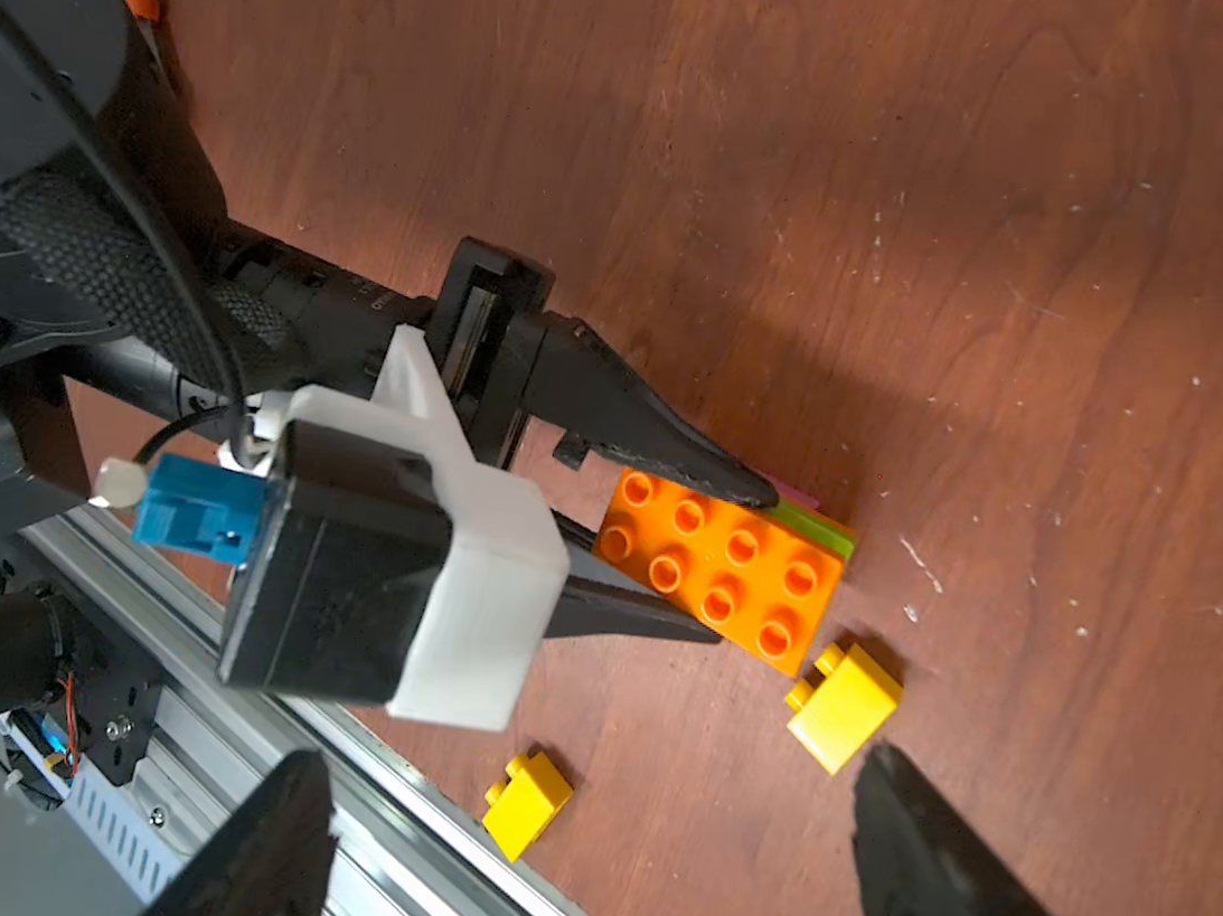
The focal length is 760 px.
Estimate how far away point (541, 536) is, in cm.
12.7
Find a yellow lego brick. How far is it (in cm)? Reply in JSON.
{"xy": [852, 702], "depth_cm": 23.4}
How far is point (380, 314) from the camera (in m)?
0.190
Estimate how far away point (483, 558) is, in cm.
12.0
